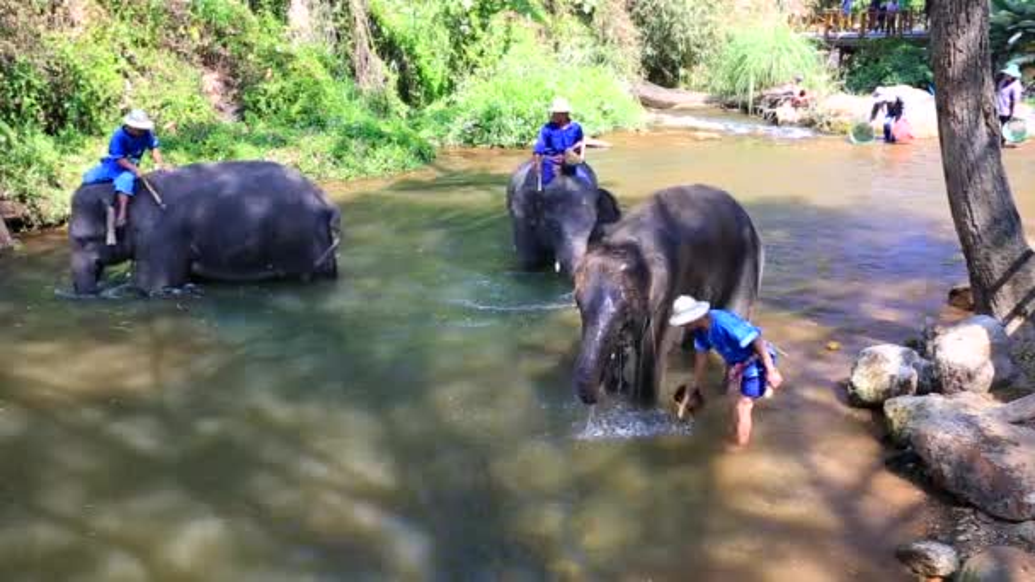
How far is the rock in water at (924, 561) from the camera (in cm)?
443.4
